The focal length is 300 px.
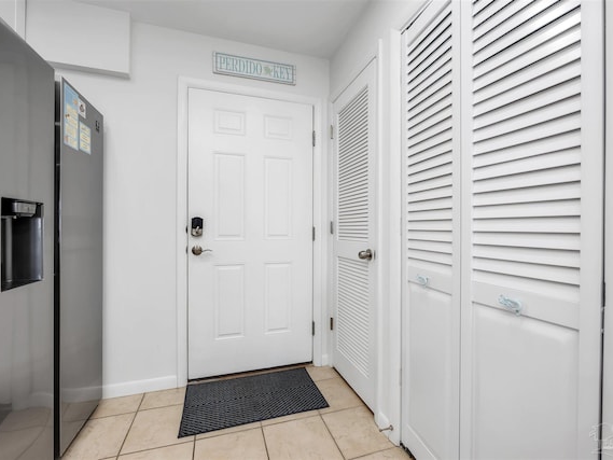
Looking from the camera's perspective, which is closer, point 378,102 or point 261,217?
point 378,102

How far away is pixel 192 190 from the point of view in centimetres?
206

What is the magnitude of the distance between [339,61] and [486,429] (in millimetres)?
2237

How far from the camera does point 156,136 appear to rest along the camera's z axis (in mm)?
2000

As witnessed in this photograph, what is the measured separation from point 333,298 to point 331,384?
57 cm

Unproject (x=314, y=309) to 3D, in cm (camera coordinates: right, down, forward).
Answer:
(6, 62, 235)

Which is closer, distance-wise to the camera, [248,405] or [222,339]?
[248,405]

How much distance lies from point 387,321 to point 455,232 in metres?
0.65

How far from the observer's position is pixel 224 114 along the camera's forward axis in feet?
7.03

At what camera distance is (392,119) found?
1505mm

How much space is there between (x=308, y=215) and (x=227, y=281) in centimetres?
77

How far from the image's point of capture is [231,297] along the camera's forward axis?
7.10ft

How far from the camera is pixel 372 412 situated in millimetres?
1739

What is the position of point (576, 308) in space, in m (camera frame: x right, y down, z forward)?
(0.68, 0.20, 0.76)

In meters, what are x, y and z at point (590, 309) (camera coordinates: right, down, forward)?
(0.68, 0.19, 0.73)

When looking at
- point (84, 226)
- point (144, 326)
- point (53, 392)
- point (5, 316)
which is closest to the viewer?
point (5, 316)

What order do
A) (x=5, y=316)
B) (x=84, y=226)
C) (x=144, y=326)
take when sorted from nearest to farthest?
(x=5, y=316) < (x=84, y=226) < (x=144, y=326)

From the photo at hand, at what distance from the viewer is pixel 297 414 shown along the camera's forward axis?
1728 mm

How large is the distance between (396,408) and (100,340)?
173 cm

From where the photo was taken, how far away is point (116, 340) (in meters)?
1.92

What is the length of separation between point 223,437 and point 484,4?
2.13m

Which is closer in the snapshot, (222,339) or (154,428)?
(154,428)

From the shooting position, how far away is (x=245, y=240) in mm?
2191
